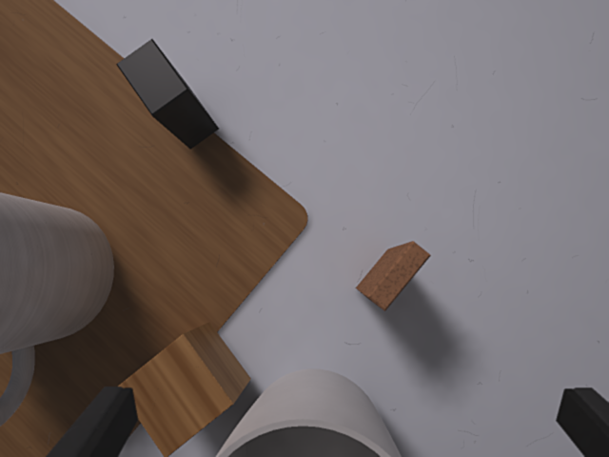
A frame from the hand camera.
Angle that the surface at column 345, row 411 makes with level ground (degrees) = 88
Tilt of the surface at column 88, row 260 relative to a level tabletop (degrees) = 90
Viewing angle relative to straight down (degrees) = 7
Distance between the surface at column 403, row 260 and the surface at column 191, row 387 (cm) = 11.5
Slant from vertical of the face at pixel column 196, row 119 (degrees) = 0
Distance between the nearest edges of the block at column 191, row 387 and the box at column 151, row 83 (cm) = 10.5
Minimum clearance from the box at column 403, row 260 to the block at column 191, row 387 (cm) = 7.9
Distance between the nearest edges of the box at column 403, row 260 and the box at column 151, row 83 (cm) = 12.6
